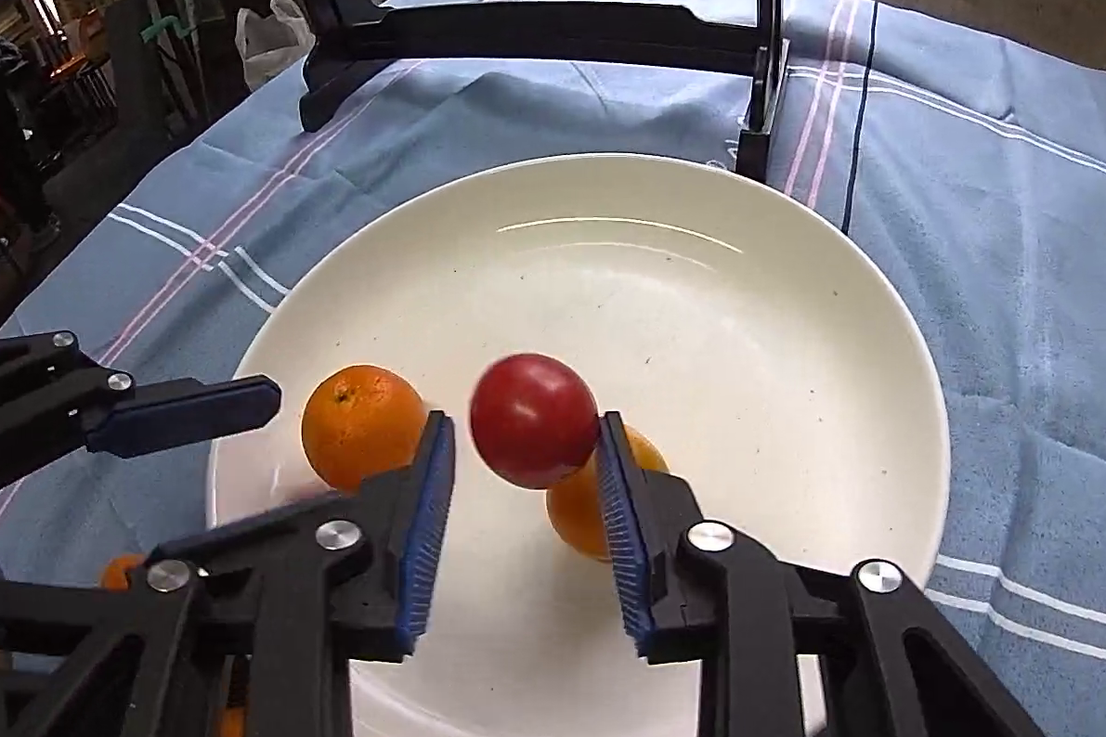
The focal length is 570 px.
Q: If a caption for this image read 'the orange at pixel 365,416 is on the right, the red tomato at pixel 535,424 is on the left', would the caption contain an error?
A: Yes.
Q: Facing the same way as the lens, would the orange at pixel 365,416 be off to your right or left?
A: Left.
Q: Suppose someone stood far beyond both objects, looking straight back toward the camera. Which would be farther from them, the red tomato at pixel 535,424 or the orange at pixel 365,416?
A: The red tomato.
